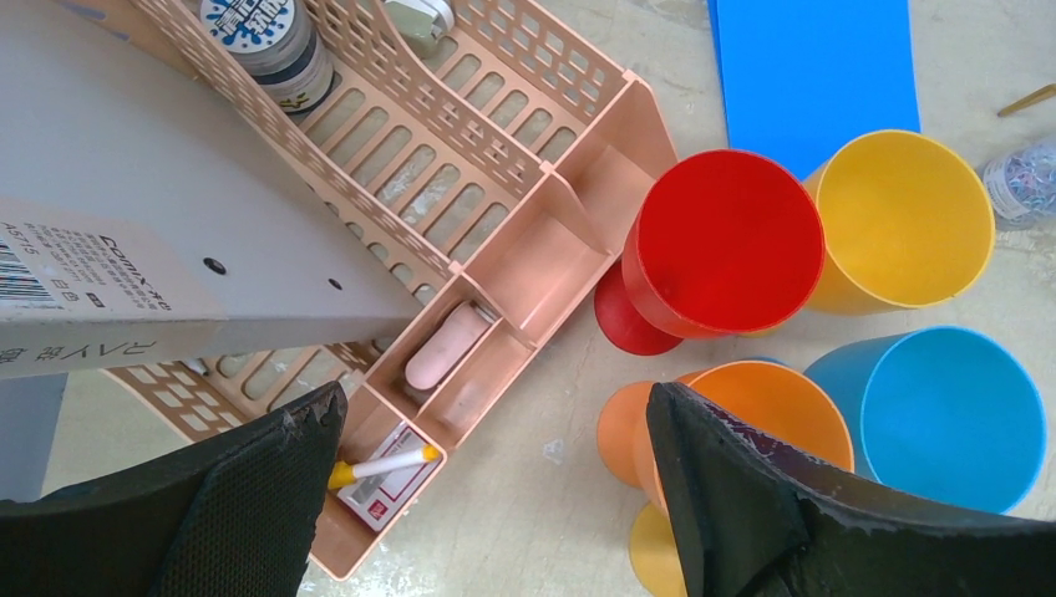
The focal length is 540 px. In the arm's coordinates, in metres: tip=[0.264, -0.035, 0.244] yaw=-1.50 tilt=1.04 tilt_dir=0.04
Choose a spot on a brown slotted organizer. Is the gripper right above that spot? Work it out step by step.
Brown slotted organizer: at (482, 158)
Going straight down, the gripper lands at: (507, 409)
Gap right in the picture ≈ -0.019 m
Gap up in the picture ≈ 0.171 m
Picture right, in the arm's axes = (cos(yaw), sin(yaw)) = (cos(-1.50), sin(-1.50)) = (0.071, -0.997)
Picture up, in the arm's axes = (-sin(yaw), cos(yaw)) = (0.997, 0.071)
Move = gap right * picture right + gap up * picture up = -0.019 * (0.071, -0.997) + 0.171 * (0.997, 0.071) = (0.169, 0.031) m
New position = tip + move = (0.264, -0.035) + (0.169, 0.031) = (0.433, -0.004) m
Distance to move = sqrt(0.169^2 + 0.031^2) = 0.172 m
Lined up (within 0.02 m)? 0.172 >= 0.02, so no
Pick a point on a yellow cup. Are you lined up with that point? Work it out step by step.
Yellow cup: at (895, 189)
Going straight down, the gripper lands at: (507, 409)
Gap right in the picture ≈ 0.198 m
Gap up in the picture ≈ 0.107 m
Picture right, in the arm's axes = (cos(yaw), sin(yaw)) = (cos(-1.50), sin(-1.50)) = (0.071, -0.997)
Picture up, in the arm's axes = (-sin(yaw), cos(yaw)) = (0.997, 0.071)
Move = gap right * picture right + gap up * picture up = 0.198 * (0.071, -0.997) + 0.107 * (0.997, 0.071) = (0.121, -0.190) m
New position = tip + move = (0.264, -0.035) + (0.121, -0.190) = (0.385, -0.225) m
Distance to move = sqrt(0.121^2 + (-0.190)^2) = 0.225 m
Lined up (within 0.02 m)? 0.225 >= 0.02, so no
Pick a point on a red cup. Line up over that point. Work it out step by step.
Red cup: at (724, 249)
Going straight down, the gripper lands at: (507, 409)
Gap right in the picture ≈ 0.114 m
Gap up in the picture ≈ 0.081 m
Picture right, in the arm's axes = (cos(yaw), sin(yaw)) = (cos(-1.50), sin(-1.50)) = (0.071, -0.997)
Picture up, in the arm's axes = (-sin(yaw), cos(yaw)) = (0.997, 0.071)
Move = gap right * picture right + gap up * picture up = 0.114 * (0.071, -0.997) + 0.081 * (0.997, 0.071) = (0.089, -0.108) m
New position = tip + move = (0.264, -0.035) + (0.089, -0.108) = (0.353, -0.143) m
Distance to move = sqrt(0.089^2 + (-0.108)^2) = 0.140 m
Lined up already (within 0.02 m)? 0.140 >= 0.02, so no
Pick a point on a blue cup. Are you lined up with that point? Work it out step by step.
Blue cup: at (937, 398)
Going straight down, the gripper lands at: (507, 409)
Gap right in the picture ≈ 0.215 m
Gap up in the picture ≈ 0.002 m
Picture right, in the arm's axes = (cos(yaw), sin(yaw)) = (cos(-1.50), sin(-1.50)) = (0.071, -0.997)
Picture up, in the arm's axes = (-sin(yaw), cos(yaw)) = (0.997, 0.071)
Move = gap right * picture right + gap up * picture up = 0.215 * (0.071, -0.997) + 0.002 * (0.997, 0.071) = (0.017, -0.214) m
New position = tip + move = (0.264, -0.035) + (0.017, -0.214) = (0.281, -0.249) m
Distance to move = sqrt(0.017^2 + (-0.214)^2) = 0.215 m
Lined up (within 0.02 m)? 0.215 >= 0.02, so no
